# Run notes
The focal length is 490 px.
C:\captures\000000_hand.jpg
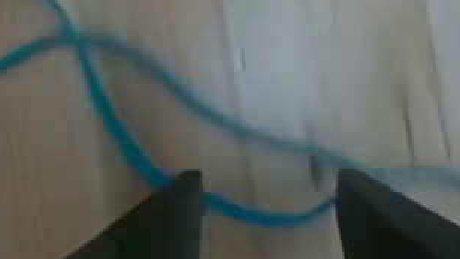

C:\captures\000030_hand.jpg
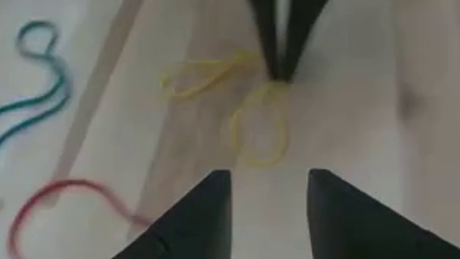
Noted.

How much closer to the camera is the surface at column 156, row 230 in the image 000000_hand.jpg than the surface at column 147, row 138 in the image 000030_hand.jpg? 205 mm
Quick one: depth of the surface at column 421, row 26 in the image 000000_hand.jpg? 124 mm
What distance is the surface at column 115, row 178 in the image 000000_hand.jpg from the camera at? 109 mm
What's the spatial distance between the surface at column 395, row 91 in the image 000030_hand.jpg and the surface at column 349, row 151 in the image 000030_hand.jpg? 53 mm
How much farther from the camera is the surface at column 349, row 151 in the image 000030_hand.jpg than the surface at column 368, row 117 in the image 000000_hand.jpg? 145 mm
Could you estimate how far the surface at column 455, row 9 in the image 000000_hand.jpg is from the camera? 126 mm
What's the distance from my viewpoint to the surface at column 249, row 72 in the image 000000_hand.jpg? 115 mm
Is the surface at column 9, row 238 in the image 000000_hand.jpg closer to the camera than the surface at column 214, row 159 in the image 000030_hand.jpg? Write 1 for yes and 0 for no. 1
